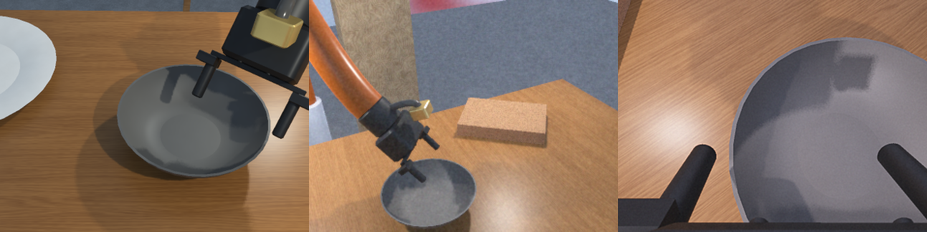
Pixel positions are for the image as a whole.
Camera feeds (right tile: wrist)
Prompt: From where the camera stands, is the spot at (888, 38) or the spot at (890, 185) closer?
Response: The spot at (890, 185)

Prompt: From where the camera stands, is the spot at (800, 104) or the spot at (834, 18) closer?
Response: The spot at (800, 104)

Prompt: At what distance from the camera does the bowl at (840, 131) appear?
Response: 17.5 cm

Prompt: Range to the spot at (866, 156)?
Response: 16.8 cm

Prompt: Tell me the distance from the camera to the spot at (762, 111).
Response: 15.7 cm

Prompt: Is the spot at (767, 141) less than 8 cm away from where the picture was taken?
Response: No

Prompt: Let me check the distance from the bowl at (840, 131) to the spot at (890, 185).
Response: 6.3 cm

